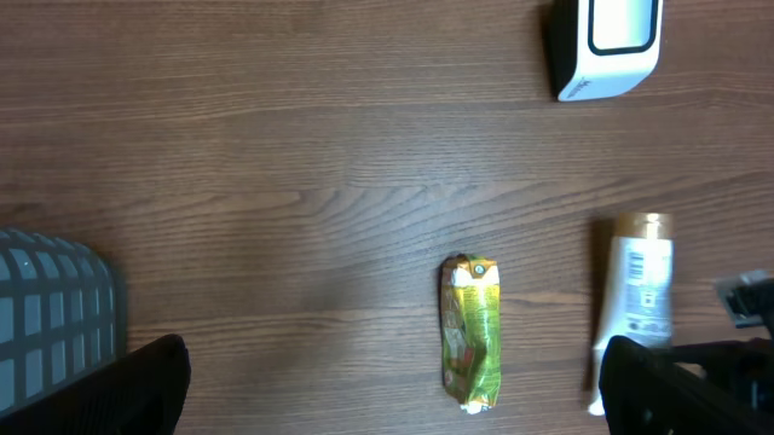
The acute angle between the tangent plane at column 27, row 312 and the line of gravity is 10 deg.
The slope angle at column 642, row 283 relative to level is 24 deg.
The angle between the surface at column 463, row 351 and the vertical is 19 deg.
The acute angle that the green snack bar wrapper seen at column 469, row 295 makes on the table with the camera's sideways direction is 89 deg.
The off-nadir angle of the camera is 7 deg.
